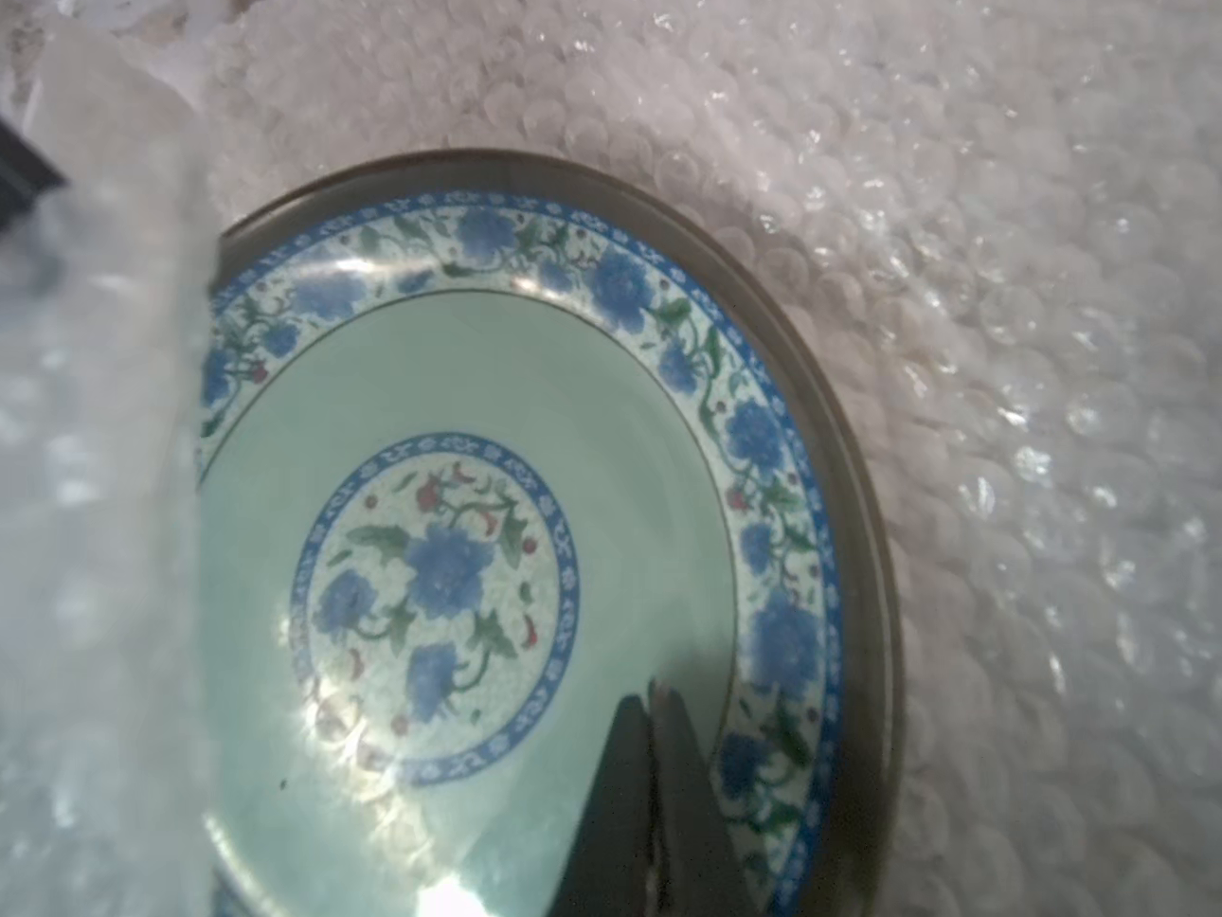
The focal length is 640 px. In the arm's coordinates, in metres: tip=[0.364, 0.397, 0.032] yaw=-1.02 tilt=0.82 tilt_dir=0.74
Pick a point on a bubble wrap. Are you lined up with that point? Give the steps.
Bubble wrap: at (1102, 90)
Spot straight below the gripper: (666, 717)
Offset right in the image ≈ 0.082 m
Offset up in the image ≈ 0.100 m
Image right, in the arm's axes = (cos(yaw), sin(yaw)) = (cos(-1.02), sin(-1.02)) = (0.523, -0.852)
Image up, in the arm's axes = (-sin(yaw), cos(yaw)) = (0.852, 0.523)
Move = offset right * image right + offset up * image up = 0.082 * (0.523, -0.852) + 0.100 * (0.852, 0.523) = (0.128, -0.018) m
Target = tip + move = (0.364, 0.397) + (0.128, -0.018) = (0.492, 0.379) m
Distance to move = sqrt(0.128^2 + (-0.018)^2) = 0.129 m
Lined up (within 0.02 m)? 0.129 >= 0.02, so no
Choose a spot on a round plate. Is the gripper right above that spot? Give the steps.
Round plate: at (533, 469)
Spot straight below the gripper: (666, 717)
Offset right in the image ≈ -0.022 m
Offset up in the image ≈ 0.037 m
Image right, in the arm's axes = (cos(yaw), sin(yaw)) = (cos(-1.02), sin(-1.02)) = (0.523, -0.852)
Image up, in the arm's axes = (-sin(yaw), cos(yaw)) = (0.852, 0.523)
Move = offset right * image right + offset up * image up = -0.022 * (0.523, -0.852) + 0.037 * (0.852, 0.523) = (0.020, 0.038) m
Target = tip + move = (0.364, 0.397) + (0.020, 0.038) = (0.384, 0.435) m
Distance to move = sqrt(0.020^2 + 0.038^2) = 0.043 m
Lined up (within 0.02 m)? 0.043 >= 0.02, so no
